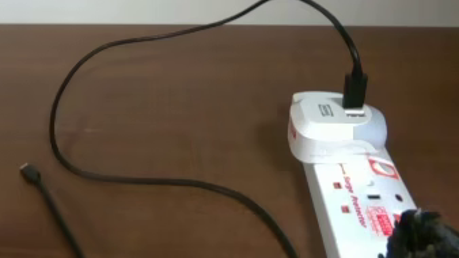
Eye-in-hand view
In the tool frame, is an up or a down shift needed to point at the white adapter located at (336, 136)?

Down

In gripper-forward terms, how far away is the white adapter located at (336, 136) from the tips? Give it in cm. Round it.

20 cm

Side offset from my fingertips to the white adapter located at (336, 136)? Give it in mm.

Right 107 mm

